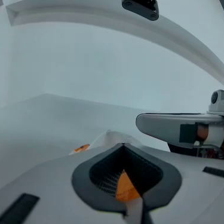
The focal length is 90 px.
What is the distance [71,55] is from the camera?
55.3cm

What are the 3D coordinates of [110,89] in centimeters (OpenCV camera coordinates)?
(-1.5, -16.8, 67.3)

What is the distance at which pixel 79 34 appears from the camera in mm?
498

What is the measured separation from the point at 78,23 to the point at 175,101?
1.10m

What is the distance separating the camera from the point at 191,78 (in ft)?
2.25

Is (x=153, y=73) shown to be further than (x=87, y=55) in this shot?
Yes

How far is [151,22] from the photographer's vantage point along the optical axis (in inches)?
18.09

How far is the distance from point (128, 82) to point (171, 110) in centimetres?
54.0

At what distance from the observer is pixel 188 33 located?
0.41 m

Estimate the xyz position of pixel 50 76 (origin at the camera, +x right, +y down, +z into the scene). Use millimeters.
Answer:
(-482, -253, 593)

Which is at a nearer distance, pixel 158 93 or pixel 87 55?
pixel 87 55

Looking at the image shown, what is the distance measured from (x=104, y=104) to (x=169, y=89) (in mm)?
600

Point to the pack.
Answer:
(125, 186)

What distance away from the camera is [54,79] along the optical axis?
0.61m

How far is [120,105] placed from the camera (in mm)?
724

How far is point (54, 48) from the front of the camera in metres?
0.52

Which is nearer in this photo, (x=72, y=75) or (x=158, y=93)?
(x=72, y=75)

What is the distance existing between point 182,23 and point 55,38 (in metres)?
0.98
